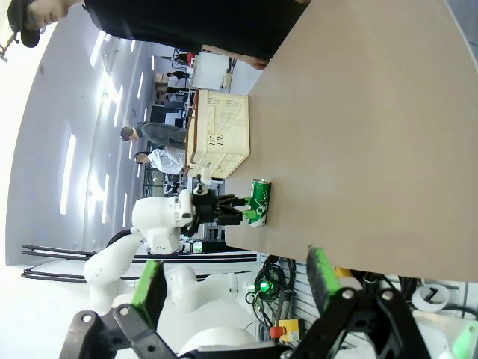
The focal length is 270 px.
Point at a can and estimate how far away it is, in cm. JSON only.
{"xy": [261, 186], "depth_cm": 76.2}
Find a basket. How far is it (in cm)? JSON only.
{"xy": [218, 147], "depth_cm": 93.1}
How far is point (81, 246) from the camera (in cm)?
377.2
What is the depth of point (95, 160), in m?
4.415
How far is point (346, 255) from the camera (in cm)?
42.2
